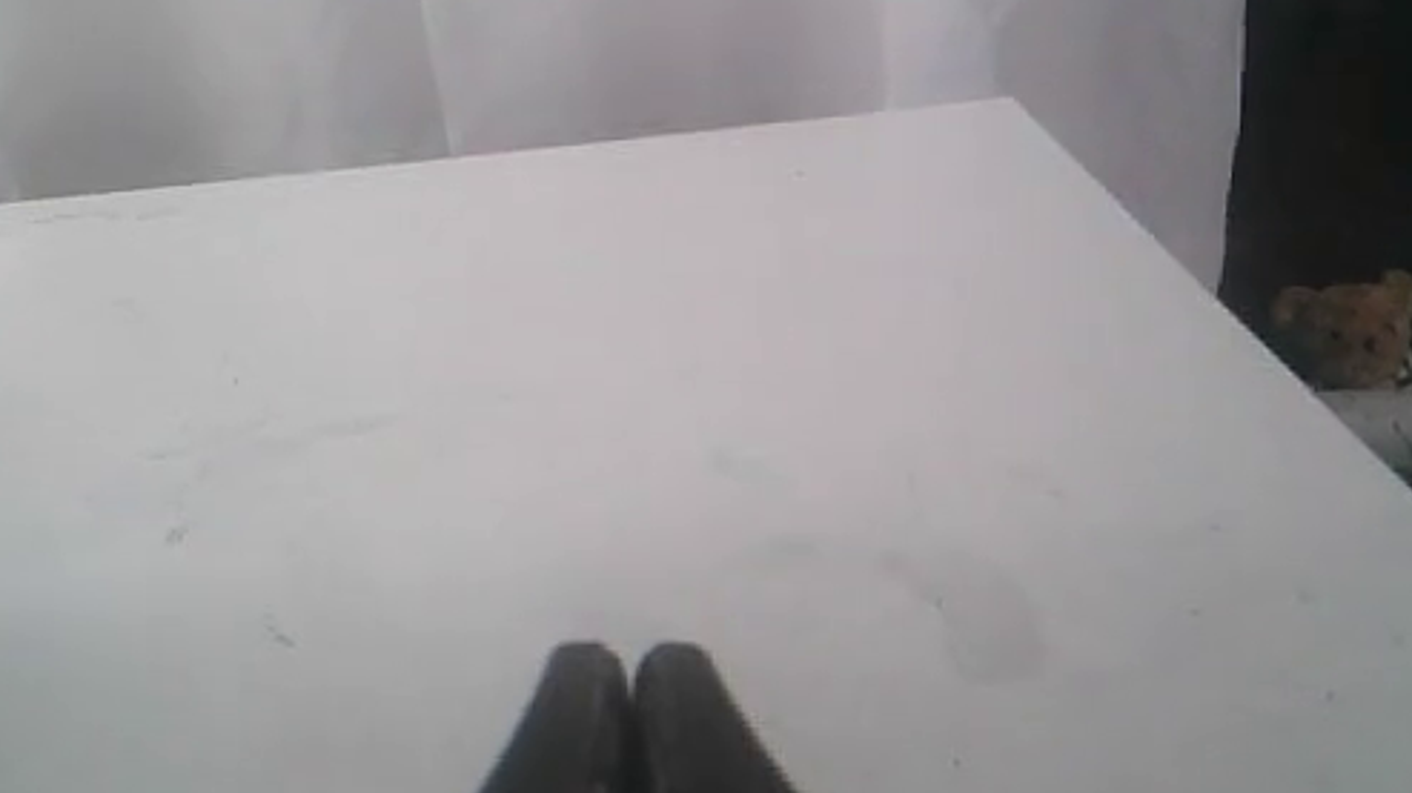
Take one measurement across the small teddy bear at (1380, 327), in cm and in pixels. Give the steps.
Actual size ~ 13.5 cm
Edges: (1380, 281), (1380, 387)
Size in pixels = 387 - 281 = 106 px
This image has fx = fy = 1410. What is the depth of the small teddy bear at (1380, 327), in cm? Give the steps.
Distance = focal length * actual size / size in pixels = 1410 * 13.5 / 106 = 179.6 cm
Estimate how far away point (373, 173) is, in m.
0.73
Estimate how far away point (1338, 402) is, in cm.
161.5
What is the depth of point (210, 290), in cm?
62.4
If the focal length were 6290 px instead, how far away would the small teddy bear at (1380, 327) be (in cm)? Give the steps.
Distance = focal length * actual size / size in pixels = 6290 * 13.5 / 106 = 801.1 cm
